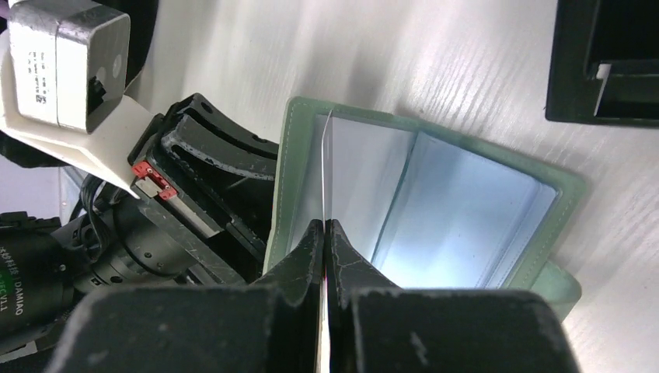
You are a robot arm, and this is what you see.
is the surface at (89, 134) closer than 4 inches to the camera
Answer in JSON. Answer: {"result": false}
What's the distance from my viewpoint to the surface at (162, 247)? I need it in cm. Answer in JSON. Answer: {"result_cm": 16.9}
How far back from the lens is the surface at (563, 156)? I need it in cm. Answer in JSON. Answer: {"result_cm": 15.1}
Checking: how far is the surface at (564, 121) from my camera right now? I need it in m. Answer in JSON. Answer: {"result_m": 0.123}
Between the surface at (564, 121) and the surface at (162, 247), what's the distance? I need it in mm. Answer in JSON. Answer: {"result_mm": 186}
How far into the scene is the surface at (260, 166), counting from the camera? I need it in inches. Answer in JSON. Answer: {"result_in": 6.6}
